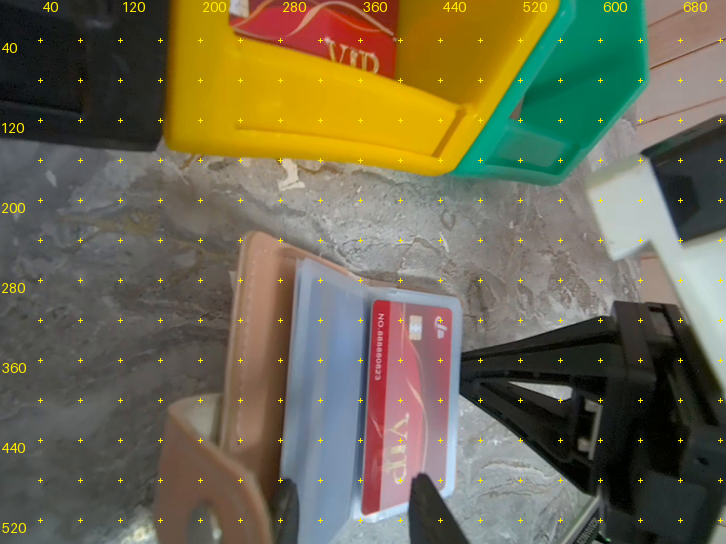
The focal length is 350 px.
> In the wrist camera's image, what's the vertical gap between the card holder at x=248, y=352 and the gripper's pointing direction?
3.1 cm up
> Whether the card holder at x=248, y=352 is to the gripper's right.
No
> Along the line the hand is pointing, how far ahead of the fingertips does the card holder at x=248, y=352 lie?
~1.7 cm
